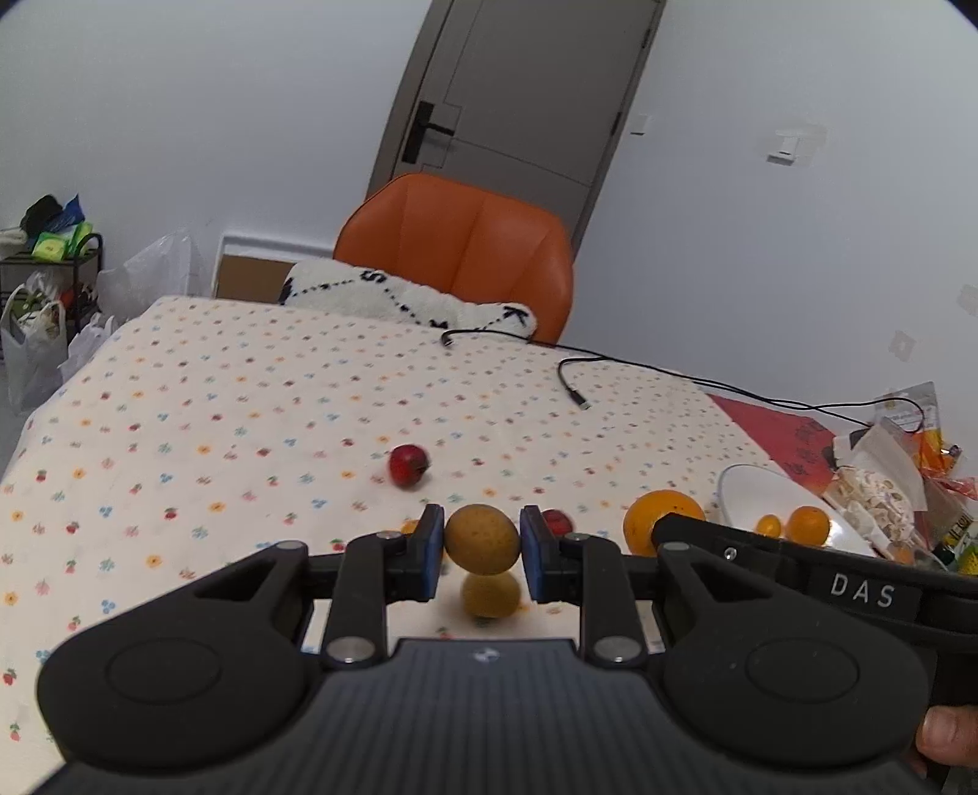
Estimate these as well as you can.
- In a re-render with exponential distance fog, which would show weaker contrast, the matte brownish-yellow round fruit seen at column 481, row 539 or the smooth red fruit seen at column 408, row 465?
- The smooth red fruit.
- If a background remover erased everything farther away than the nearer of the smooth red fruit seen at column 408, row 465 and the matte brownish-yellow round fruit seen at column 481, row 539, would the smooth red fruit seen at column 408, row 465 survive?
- No.
